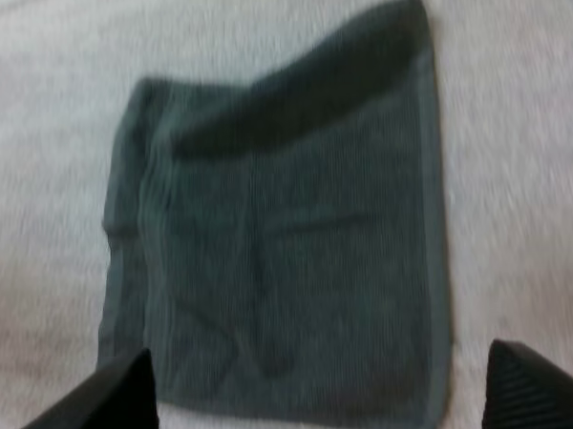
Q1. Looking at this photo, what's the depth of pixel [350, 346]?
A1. 15.3 inches

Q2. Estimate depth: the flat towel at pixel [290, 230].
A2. 16.9 inches

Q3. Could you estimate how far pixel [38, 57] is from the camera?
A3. 24.6 inches

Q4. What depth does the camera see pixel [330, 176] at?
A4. 16.8 inches

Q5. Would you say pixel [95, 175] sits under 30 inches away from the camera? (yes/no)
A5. yes

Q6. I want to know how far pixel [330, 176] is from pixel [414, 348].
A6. 5.4 inches

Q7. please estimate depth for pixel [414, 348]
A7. 14.5 inches

